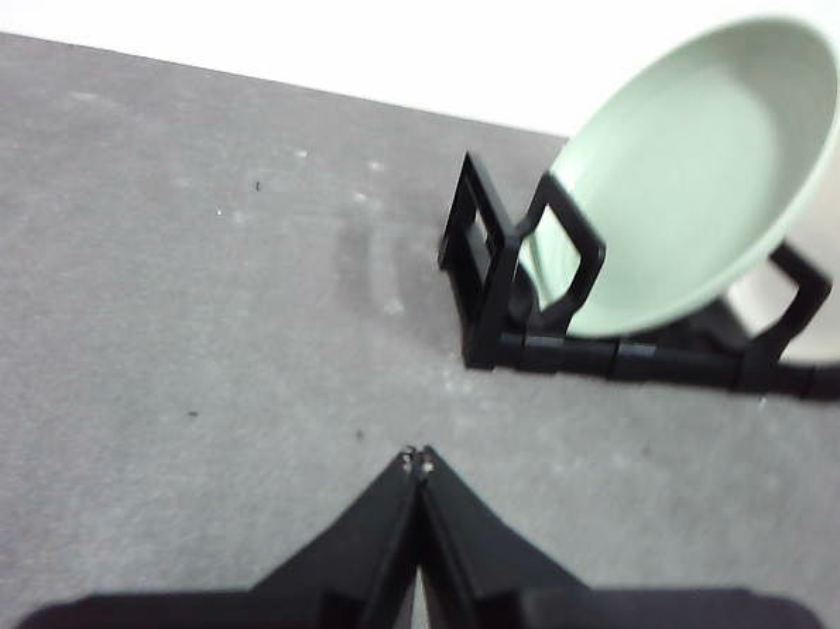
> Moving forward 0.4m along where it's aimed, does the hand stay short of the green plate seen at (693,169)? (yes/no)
no
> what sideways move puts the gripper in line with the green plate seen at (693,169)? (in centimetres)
15.8cm to the right.
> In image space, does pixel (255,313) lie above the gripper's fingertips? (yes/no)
Yes.
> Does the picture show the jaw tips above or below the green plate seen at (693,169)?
Below.
